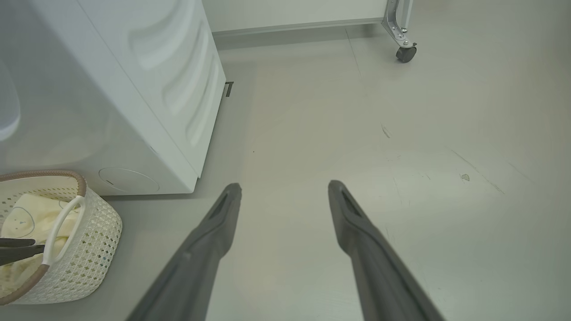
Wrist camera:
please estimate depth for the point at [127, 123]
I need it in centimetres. Depth: 29.9 centimetres.
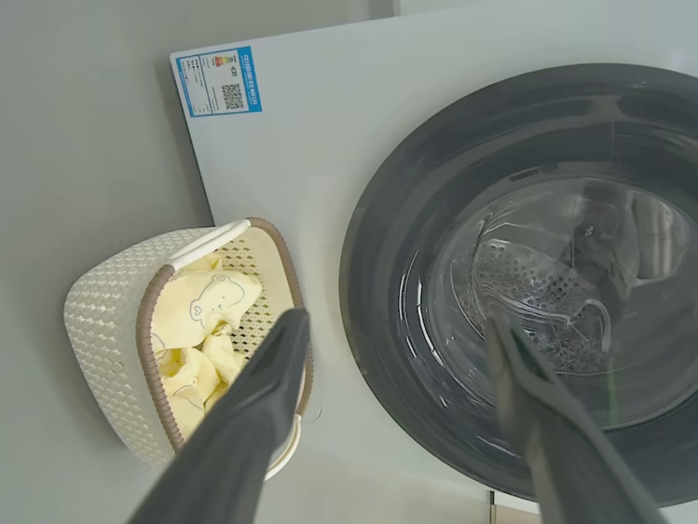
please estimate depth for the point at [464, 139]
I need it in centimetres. Depth: 40.3 centimetres.
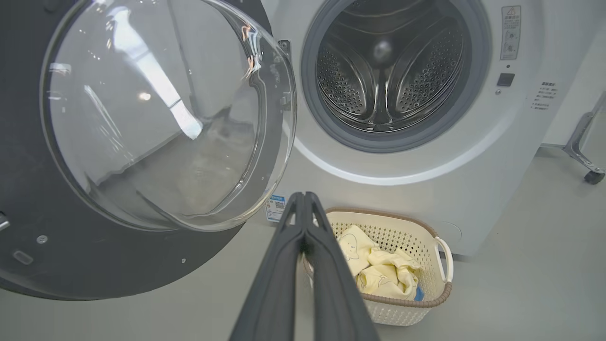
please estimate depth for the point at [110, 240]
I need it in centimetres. Depth: 21.9 centimetres.
